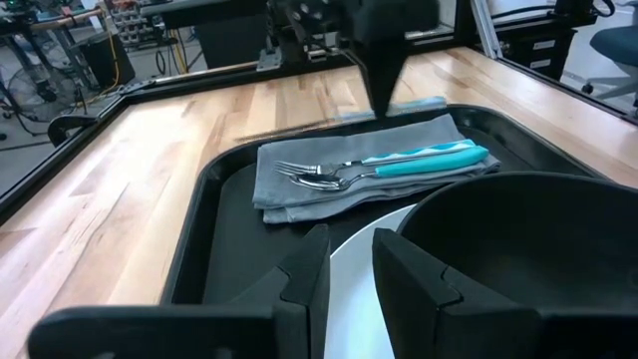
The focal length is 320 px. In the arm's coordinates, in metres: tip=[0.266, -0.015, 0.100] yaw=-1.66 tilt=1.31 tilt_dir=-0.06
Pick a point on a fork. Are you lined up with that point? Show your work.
Fork: pixel (310, 170)
Going straight down, the gripper lands: below the image
Gap right in the image ~ -0.036 m
Gap up in the image ~ 0.204 m
Image right, in the arm's axes = (cos(yaw), sin(yaw)) = (cos(-1.66), sin(-1.66)) = (-0.089, -0.996)
Image up, in the arm's axes = (-sin(yaw), cos(yaw)) = (0.996, -0.089)
Move = gap right * image right + gap up * image up = -0.036 * (-0.089, -0.996) + 0.204 * (0.996, -0.089) = (0.206, 0.018) m
Target = tip + move = (0.266, -0.015) + (0.206, 0.018) = (0.472, 0.003) m
Length of the move = sqrt(0.206**2 + 0.018**2) = 0.207 m
Lined up (within 0.02 m)? 0.207 >= 0.02, so no
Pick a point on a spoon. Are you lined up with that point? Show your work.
Spoon: pixel (329, 179)
Going straight down, the gripper lands: below the image
Gap right in the image ~ -0.017 m
Gap up in the image ~ 0.184 m
Image right, in the arm's axes = (cos(yaw), sin(yaw)) = (cos(-1.66), sin(-1.66)) = (-0.089, -0.996)
Image up, in the arm's axes = (-sin(yaw), cos(yaw)) = (0.996, -0.089)
Move = gap right * image right + gap up * image up = -0.017 * (-0.089, -0.996) + 0.184 * (0.996, -0.089) = (0.185, 0.001) m
Target = tip + move = (0.266, -0.015) + (0.185, 0.001) = (0.451, -0.014) m
Length of the move = sqrt(0.185**2 + 0.001**2) = 0.185 m
Lined up (within 0.02 m)? 0.185 >= 0.02, so no
